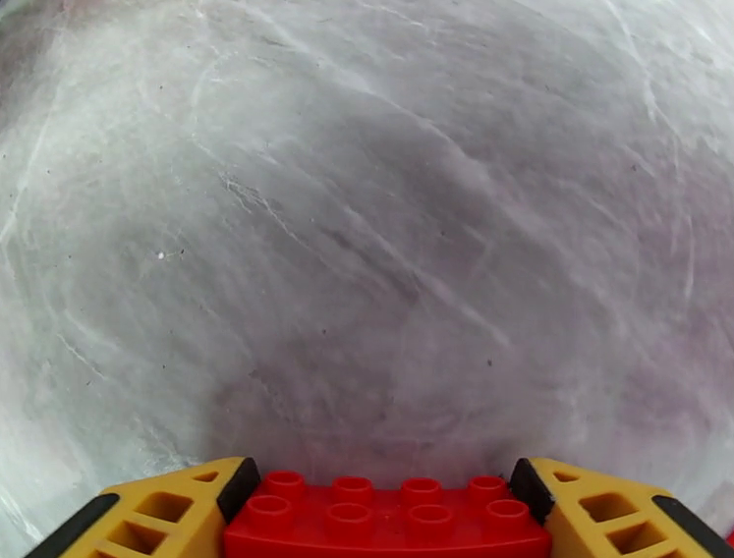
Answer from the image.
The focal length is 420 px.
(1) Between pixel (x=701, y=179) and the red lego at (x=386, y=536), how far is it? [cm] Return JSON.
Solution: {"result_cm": 14.2}
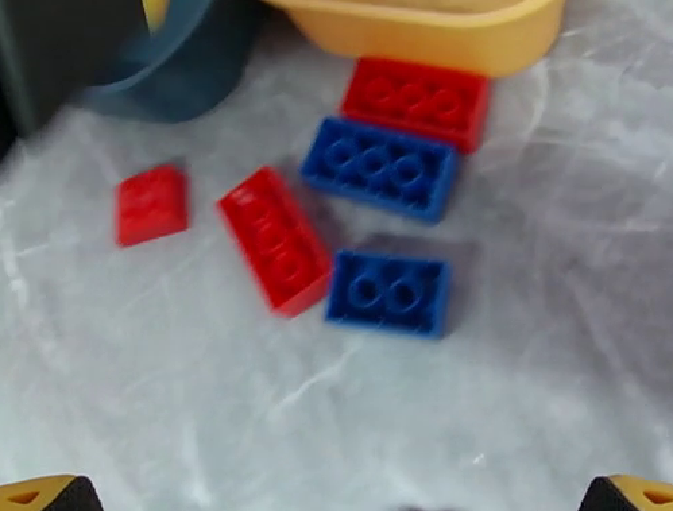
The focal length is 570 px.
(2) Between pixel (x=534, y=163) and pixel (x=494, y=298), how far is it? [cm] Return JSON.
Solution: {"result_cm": 6.5}
